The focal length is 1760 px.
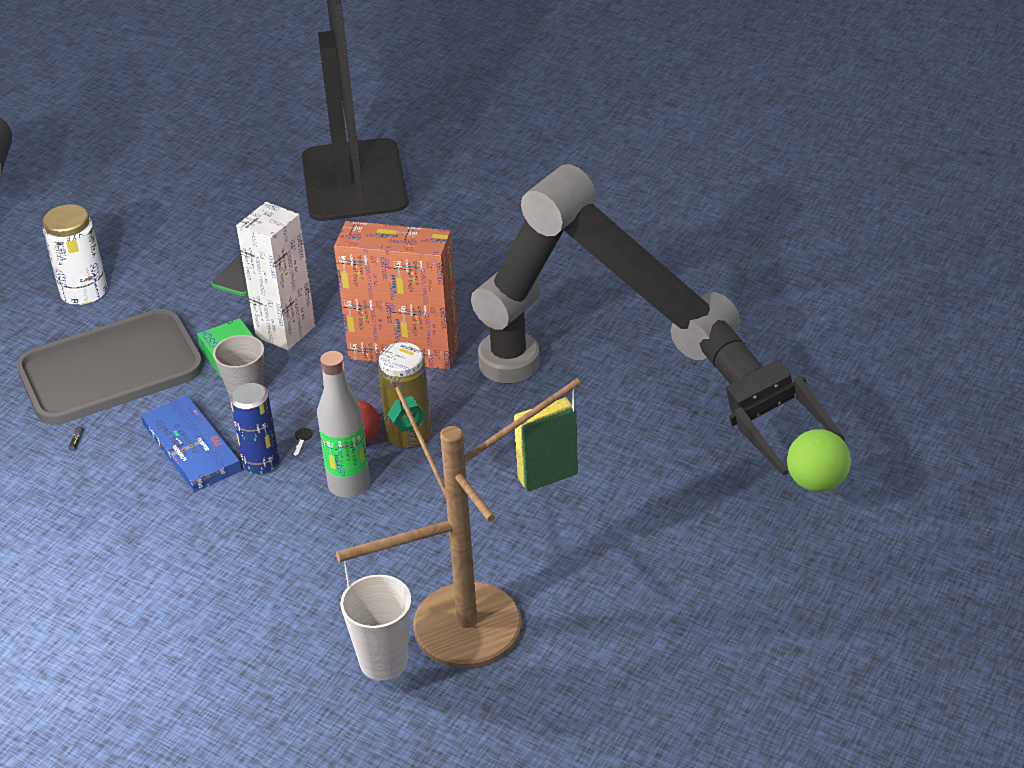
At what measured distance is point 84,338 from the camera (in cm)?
273.5

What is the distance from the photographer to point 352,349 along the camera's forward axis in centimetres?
267.5

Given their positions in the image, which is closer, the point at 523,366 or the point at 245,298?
the point at 523,366

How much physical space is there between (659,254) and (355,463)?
704 mm

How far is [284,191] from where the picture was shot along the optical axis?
3.034 meters

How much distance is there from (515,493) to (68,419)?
0.685 meters

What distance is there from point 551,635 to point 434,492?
1.020 ft

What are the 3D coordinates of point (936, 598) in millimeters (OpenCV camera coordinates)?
(551, 278, 2282)

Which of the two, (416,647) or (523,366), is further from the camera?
(523,366)

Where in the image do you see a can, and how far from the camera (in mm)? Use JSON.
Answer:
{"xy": [254, 428], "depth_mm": 2443}

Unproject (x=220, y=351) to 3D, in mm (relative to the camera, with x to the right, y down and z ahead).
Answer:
(-433, -48, 2611)

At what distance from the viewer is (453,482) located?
2.084 metres

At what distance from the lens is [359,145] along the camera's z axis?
3.115 meters

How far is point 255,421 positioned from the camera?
7.989ft

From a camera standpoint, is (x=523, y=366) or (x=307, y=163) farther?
(x=307, y=163)

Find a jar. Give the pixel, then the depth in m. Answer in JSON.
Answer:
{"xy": [74, 254], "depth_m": 2.744}

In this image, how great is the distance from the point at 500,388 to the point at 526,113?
75.4cm

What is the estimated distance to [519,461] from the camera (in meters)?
2.158

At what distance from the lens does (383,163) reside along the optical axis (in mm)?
3069
